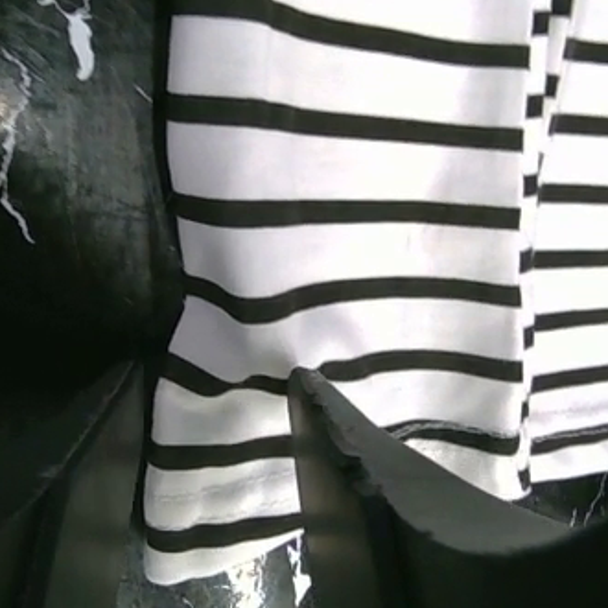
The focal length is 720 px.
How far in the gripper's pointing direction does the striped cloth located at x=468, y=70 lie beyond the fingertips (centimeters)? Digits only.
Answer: 6.5
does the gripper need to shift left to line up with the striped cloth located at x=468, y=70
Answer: No.
